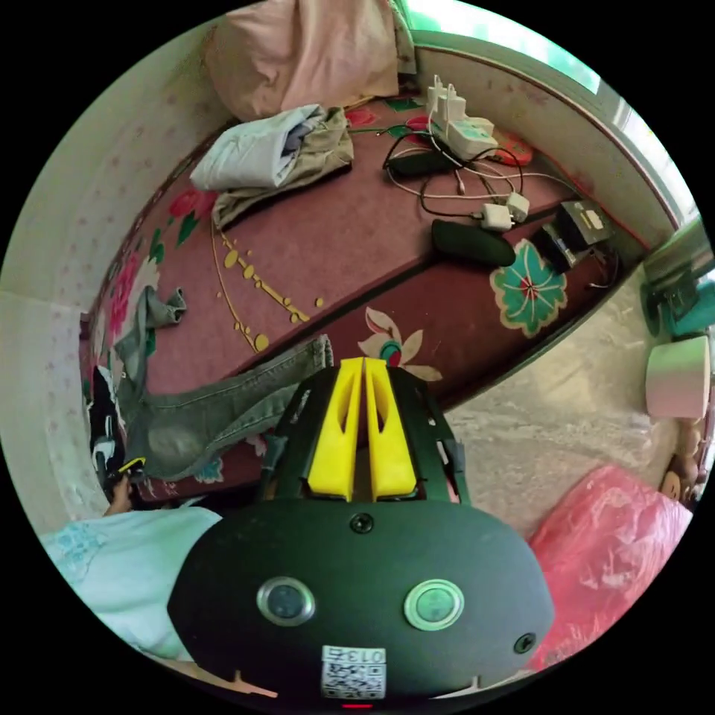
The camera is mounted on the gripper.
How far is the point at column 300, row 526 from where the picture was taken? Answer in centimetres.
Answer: 4.4
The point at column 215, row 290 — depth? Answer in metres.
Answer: 0.483
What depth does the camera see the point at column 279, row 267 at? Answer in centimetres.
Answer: 43.3
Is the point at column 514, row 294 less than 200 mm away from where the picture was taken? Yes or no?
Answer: No.
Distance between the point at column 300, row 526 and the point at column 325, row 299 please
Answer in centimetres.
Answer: 40.2
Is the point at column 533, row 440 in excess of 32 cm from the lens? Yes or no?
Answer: No.
